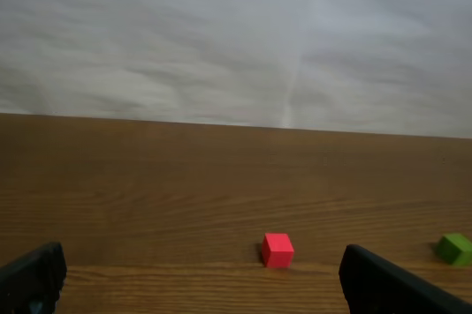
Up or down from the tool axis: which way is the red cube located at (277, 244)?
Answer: To aim directly at the red cube located at (277, 244), the end effector must shift, in its own frame, down.
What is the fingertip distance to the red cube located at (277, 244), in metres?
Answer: 0.239 m from the fingertips.
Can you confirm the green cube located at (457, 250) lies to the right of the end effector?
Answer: yes
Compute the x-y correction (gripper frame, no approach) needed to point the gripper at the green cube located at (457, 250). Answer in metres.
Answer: The gripper should go 0.295 m right and 0.178 m down.
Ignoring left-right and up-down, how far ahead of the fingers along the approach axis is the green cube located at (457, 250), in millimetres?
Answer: Roughly 200 mm.
